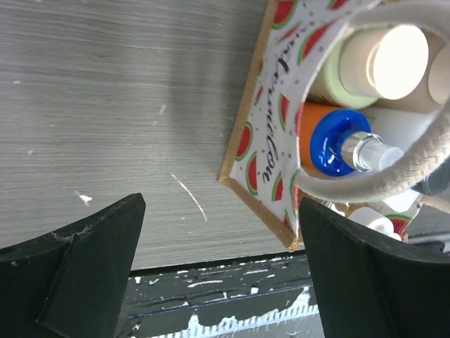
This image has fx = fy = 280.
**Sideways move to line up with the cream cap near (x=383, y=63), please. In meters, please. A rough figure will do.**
0.11m right

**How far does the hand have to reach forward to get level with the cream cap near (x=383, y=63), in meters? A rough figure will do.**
0.09m

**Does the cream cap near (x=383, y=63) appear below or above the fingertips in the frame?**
above

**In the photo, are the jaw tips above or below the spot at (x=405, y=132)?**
below

